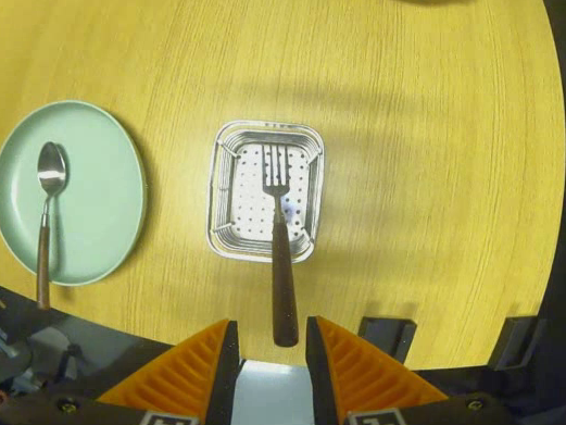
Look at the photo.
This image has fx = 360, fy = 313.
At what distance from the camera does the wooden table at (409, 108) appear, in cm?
32.0 cm
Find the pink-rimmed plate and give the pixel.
I don't see a pink-rimmed plate.
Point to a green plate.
(105, 215)
